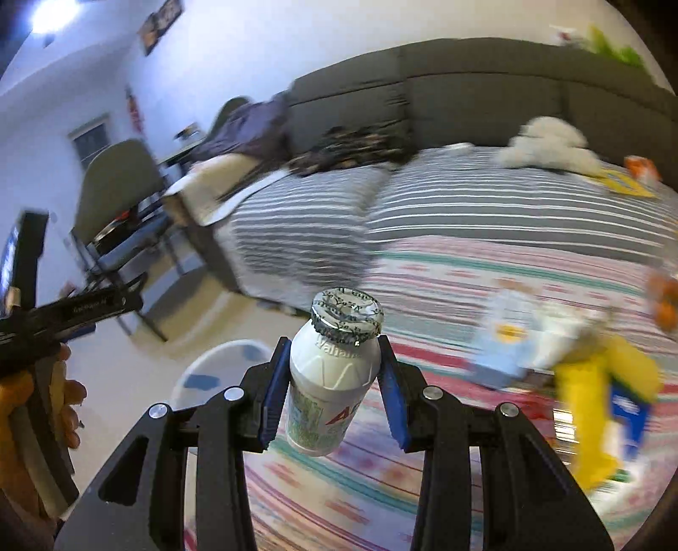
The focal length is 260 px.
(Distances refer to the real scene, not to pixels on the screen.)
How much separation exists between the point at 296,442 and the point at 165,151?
2.759 metres

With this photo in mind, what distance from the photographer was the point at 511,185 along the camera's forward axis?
1.220 ft

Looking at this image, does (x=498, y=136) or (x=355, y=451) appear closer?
(x=355, y=451)

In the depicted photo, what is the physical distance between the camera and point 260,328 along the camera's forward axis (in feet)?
2.774

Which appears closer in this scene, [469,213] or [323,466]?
[323,466]

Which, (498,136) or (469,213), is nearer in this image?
(469,213)

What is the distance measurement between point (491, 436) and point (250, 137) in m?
1.089

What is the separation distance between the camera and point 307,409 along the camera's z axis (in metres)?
0.101

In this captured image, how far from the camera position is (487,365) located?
0.187m

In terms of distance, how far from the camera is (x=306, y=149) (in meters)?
0.945

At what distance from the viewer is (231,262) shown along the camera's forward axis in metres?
0.823

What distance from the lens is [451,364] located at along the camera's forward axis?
233mm

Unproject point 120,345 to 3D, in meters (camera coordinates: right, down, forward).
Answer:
(-1.127, 0.341, 1.011)

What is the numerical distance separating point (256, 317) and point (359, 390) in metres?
0.860

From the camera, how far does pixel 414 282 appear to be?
1.122 feet

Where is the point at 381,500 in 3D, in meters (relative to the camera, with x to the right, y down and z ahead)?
(0.037, 0.174, 0.150)

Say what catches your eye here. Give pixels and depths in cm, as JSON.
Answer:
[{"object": "bottle", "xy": [333, 373], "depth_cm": 9.0}]

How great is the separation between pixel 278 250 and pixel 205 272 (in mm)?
880
